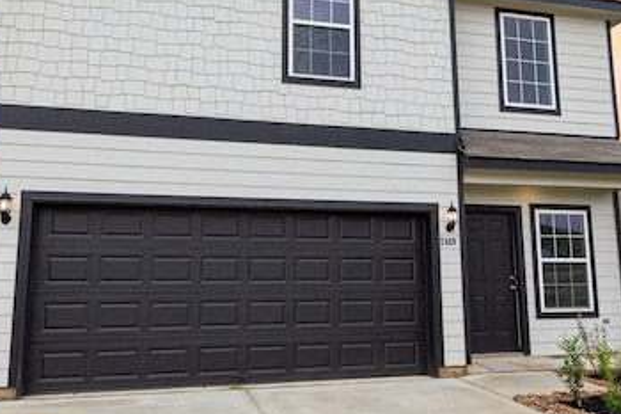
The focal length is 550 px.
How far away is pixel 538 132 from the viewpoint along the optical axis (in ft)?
30.8

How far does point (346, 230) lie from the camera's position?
7.62 metres

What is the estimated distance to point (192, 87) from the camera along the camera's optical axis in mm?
7173

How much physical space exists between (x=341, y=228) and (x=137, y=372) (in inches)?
125

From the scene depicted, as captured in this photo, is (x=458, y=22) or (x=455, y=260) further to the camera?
(x=458, y=22)

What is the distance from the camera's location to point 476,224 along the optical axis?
29.6 ft

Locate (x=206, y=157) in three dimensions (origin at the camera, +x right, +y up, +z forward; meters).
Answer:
(-1.35, 0.65, 7.10)

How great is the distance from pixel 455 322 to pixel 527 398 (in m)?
1.59

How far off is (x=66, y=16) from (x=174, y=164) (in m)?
2.29

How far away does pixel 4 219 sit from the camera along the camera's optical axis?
6367mm

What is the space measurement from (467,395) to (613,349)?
396 centimetres

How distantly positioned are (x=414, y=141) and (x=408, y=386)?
333cm

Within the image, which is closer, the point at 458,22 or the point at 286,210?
the point at 286,210

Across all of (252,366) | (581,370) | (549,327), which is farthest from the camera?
(549,327)

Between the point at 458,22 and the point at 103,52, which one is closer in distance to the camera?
the point at 103,52

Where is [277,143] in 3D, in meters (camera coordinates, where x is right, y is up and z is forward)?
(-0.44, 0.87, 7.37)

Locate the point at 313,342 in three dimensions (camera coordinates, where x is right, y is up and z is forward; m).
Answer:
(0.04, -1.78, 7.31)

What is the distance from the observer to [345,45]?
25.7 feet

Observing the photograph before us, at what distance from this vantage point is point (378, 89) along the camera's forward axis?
25.7 feet

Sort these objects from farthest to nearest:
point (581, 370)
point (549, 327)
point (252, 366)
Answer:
point (549, 327), point (252, 366), point (581, 370)

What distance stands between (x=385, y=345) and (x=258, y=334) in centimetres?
178

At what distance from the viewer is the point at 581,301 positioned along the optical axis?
361 inches

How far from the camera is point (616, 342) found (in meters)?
9.19
